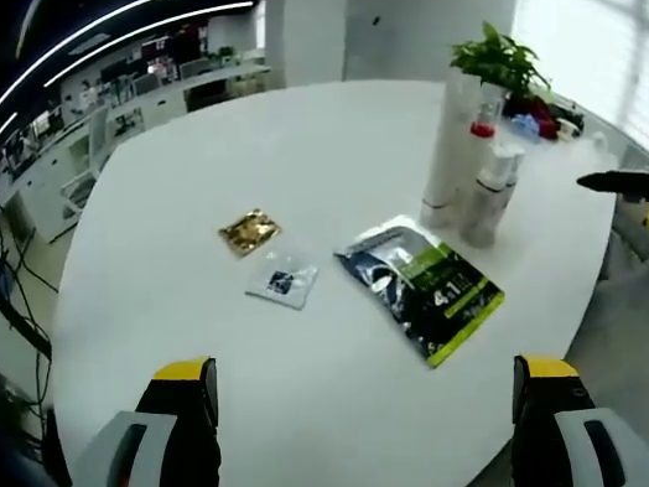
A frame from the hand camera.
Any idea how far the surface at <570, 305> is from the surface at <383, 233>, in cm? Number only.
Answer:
25.3
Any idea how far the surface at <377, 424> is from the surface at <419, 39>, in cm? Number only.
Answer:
305.9
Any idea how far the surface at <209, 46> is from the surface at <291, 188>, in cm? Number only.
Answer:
532.3
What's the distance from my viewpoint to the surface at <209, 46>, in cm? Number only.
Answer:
356.8
